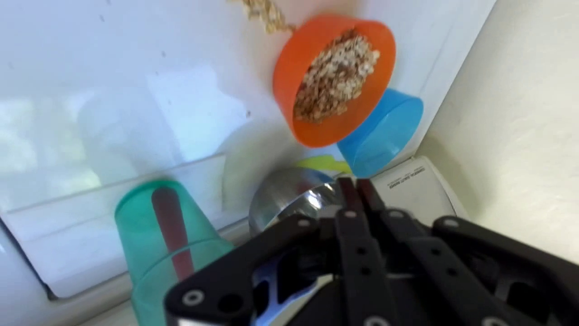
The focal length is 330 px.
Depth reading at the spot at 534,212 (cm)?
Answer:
57.3 cm.
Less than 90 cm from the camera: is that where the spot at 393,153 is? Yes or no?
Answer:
Yes.
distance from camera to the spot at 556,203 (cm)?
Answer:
54.2 cm.
